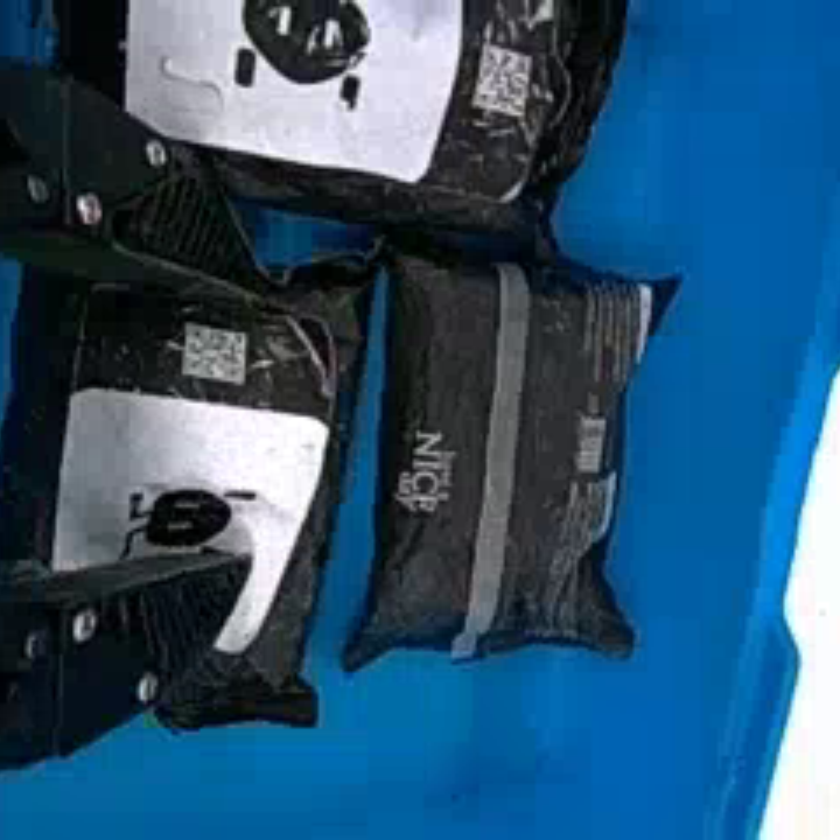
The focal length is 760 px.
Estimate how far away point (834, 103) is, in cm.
19.1
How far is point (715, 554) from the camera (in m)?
0.219
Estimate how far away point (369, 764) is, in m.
0.249
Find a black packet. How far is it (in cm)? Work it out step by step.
Location: (516, 337)
Edge pixels: (489, 654), (534, 268)
Size in the image = √((534 - 489)² + (654 - 268)²) = 389 px
True size ≈ 10.8 cm
Depth = focal length · true size / size in the image = 760 · 10.8 / 389 = 21.1 cm
